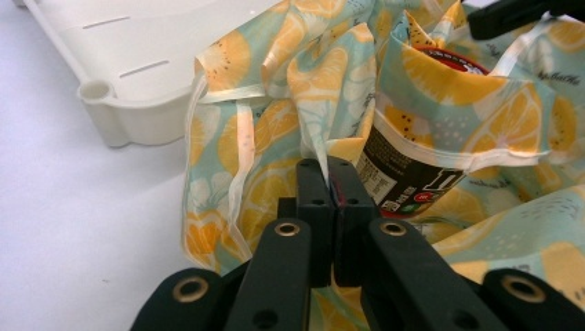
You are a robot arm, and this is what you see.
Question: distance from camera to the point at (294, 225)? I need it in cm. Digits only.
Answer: 7.3

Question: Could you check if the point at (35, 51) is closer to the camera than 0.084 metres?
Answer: no

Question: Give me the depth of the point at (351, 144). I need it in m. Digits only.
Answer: 0.115

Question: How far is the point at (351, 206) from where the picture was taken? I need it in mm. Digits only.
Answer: 78

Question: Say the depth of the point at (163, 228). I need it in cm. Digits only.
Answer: 15.3

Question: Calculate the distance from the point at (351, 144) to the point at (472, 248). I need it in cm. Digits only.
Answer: 5.4

